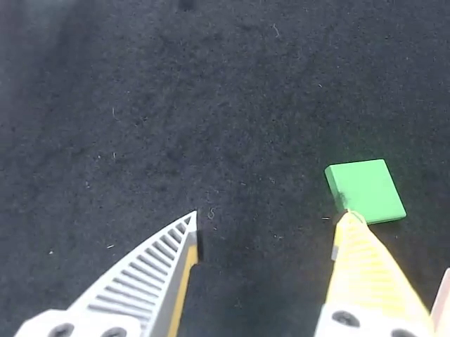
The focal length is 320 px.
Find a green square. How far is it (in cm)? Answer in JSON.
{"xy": [364, 191], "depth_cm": 17.4}
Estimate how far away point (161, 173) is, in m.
0.177
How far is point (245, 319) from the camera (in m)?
0.152
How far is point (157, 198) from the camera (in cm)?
17.1
